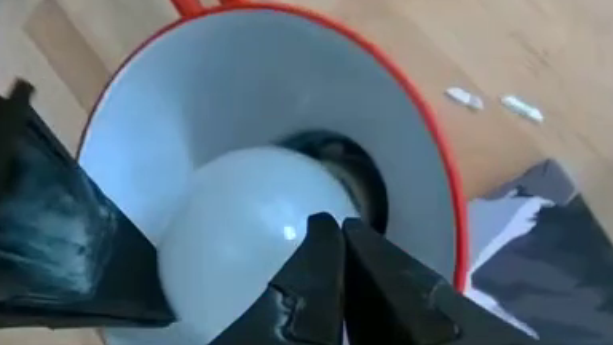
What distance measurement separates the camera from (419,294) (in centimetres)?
7.3

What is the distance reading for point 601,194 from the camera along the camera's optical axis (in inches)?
9.08

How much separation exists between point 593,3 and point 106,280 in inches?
8.91

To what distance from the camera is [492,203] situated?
0.238 meters

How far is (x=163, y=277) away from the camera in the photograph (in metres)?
0.155

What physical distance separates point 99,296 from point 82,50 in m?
0.223

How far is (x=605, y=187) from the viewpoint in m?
0.230

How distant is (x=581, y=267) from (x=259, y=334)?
0.209 m

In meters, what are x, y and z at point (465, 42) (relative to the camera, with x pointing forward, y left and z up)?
(0.246, -0.075, 0.062)

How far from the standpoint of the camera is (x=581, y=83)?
0.759 ft

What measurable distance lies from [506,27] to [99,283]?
0.204 metres

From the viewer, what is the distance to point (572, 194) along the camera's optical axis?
0.752ft

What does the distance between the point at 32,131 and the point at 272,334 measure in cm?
10.3

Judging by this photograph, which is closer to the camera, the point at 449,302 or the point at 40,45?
the point at 449,302

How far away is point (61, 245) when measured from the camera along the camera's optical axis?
0.133 m

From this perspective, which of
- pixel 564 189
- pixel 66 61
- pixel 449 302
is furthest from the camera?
pixel 66 61

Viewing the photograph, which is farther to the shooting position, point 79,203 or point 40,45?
point 40,45

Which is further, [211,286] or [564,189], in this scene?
[564,189]

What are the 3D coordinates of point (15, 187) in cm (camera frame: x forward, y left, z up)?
(12.7, 7.2, -0.4)

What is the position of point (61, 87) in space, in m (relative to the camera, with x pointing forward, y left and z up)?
(0.319, 0.154, 0.054)

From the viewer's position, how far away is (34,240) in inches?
5.01

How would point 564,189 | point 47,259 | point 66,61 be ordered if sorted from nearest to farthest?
point 47,259 < point 564,189 < point 66,61

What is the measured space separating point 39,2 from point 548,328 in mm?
341
